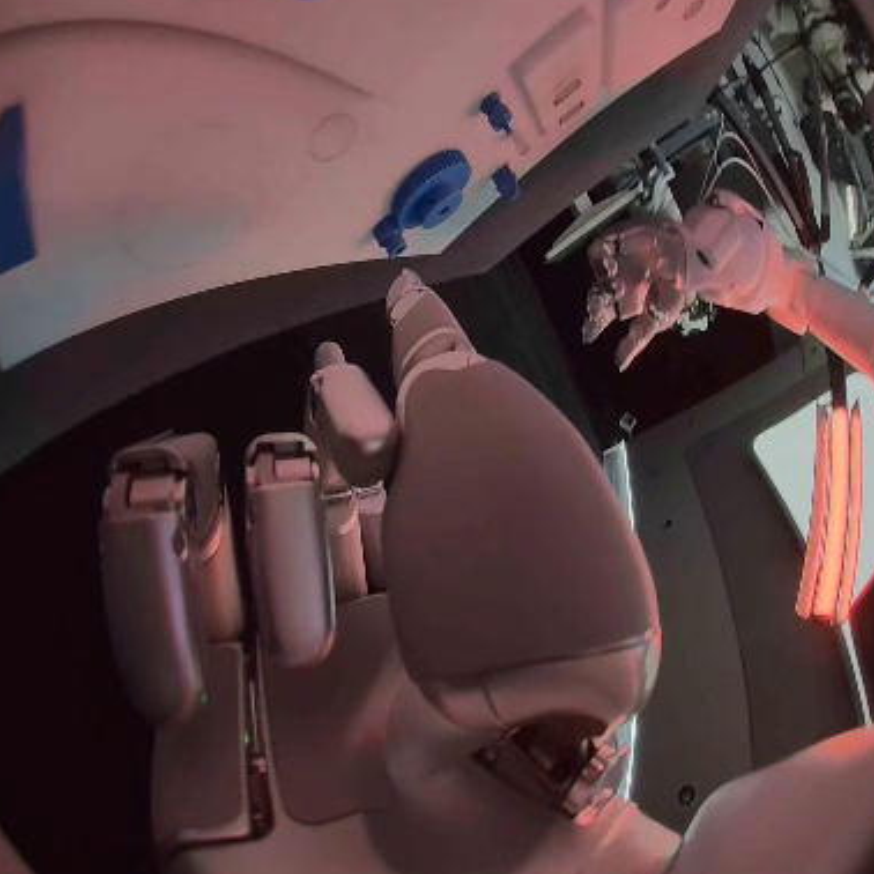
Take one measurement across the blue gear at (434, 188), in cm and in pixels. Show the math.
Real size ≈ 5.8 cm
Opposite edges: (398, 225), (465, 158)
Apparent size = √((465 − 398)² + (225 − 158)²) = 95 px
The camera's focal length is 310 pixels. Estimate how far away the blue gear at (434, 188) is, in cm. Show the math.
Depth = focal length × real size ÷ apparent size = 310 × 5.8 ÷ 95 = 18.9 cm
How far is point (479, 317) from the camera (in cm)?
128.9
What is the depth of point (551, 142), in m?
0.241
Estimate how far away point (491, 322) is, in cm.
138.5
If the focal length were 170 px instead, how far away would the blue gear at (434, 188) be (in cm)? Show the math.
Depth = focal length × real size ÷ apparent size = 170 × 5.8 ÷ 95 = 10.4 cm
